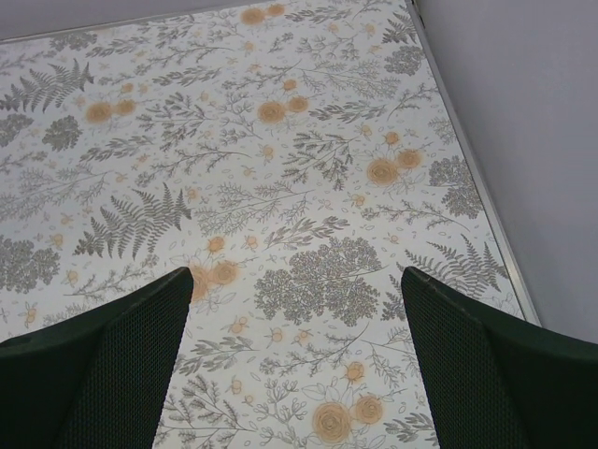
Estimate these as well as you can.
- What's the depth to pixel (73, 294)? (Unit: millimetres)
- Approximately 444 millimetres
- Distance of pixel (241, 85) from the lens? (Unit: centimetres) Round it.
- Approximately 55 centimetres
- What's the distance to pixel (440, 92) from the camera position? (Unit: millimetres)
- Approximately 523 millimetres
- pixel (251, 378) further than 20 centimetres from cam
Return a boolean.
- True
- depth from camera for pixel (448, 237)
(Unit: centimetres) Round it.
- Approximately 44 centimetres
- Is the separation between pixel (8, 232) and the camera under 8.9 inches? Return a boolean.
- False
